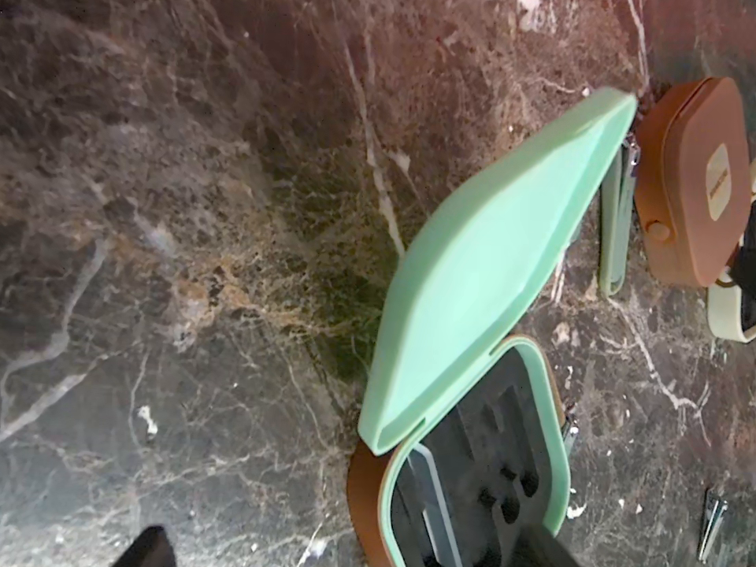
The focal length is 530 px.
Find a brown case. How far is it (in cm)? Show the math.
Location: (691, 131)
Edges: (693, 82), (693, 286)
Span in the image = 286 - 82 = 204 px
Actual span ~ 11.9 cm
Depth = focal length * actual span / span in the image = 530 * 11.9 / 204 = 30.9 cm
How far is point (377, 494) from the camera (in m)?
0.19
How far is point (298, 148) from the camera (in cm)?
18.1
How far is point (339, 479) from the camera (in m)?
0.20
